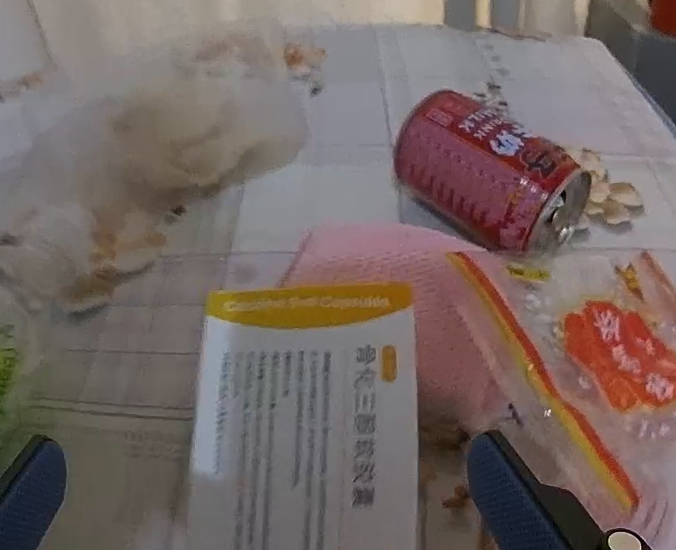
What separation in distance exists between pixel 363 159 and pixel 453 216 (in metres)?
0.10

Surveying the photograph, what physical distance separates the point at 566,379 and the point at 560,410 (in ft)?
0.05

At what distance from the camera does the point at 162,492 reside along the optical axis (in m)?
0.18

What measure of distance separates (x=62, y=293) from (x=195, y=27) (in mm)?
1013

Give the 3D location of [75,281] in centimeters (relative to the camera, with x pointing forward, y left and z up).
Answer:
(26.4, 15.1, -0.3)

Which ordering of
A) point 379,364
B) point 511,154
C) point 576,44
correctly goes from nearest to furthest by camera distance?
point 379,364
point 511,154
point 576,44

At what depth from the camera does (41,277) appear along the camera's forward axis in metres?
0.27

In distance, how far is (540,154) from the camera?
225mm

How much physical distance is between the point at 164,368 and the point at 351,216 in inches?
5.40

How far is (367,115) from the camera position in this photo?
1.212 feet

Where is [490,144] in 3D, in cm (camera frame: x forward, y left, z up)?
(23.6, -7.6, 6.4)

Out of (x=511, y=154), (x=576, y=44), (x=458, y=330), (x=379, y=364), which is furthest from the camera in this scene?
(x=576, y=44)

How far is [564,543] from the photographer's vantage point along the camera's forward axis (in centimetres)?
7.0

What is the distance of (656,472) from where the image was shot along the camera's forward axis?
0.14m

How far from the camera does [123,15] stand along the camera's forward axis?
3.352ft

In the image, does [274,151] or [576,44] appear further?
[576,44]

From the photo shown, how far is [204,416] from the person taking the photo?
0.16m

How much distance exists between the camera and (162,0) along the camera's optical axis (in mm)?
999

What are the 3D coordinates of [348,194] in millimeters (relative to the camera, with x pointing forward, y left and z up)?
(307, -7, 49)

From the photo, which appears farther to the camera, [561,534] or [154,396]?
[154,396]

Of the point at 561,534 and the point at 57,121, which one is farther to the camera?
the point at 57,121

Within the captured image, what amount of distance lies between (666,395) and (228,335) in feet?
0.58

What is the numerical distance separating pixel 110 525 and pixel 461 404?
0.498 feet
